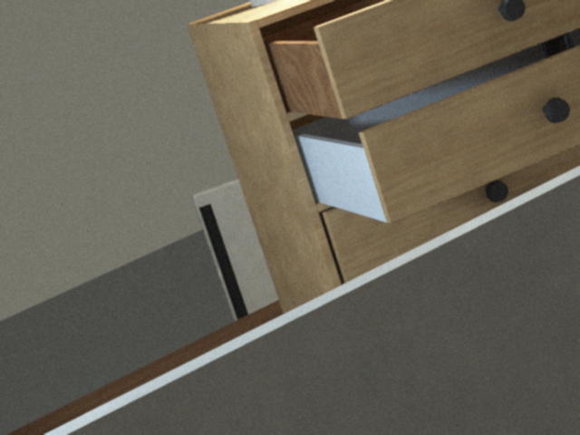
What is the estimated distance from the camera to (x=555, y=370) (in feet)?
3.523

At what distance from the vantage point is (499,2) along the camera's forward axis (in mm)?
1479

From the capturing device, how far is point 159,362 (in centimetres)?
238.9

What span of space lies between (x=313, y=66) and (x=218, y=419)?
24.55 inches

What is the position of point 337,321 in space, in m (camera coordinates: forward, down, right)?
(0.971, 0.073, 0.034)

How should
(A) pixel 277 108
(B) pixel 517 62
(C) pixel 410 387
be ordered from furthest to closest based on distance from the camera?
(B) pixel 517 62, (A) pixel 277 108, (C) pixel 410 387

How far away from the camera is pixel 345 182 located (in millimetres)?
1513

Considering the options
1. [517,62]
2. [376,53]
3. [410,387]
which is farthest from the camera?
[517,62]

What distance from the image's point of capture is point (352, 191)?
59.28 inches

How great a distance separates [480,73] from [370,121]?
0.162 metres

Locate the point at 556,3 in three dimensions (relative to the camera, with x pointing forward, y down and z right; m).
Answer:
(1.504, -0.235, 0.293)

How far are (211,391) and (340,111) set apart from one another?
0.575 metres

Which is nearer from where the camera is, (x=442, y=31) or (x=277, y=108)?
(x=442, y=31)

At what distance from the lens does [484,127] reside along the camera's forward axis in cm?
145.2

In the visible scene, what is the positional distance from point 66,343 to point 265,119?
389.7 centimetres

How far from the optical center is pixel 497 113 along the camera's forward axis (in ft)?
4.777

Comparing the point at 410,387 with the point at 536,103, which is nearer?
the point at 410,387

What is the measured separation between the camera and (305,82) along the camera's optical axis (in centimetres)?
151.0

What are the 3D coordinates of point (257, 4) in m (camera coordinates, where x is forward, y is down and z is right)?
(1.723, -0.267, -0.040)

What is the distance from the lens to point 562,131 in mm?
1486

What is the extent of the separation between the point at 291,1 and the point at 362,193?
29.7 centimetres

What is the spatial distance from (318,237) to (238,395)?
2.288 feet

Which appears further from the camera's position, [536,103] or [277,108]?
[277,108]
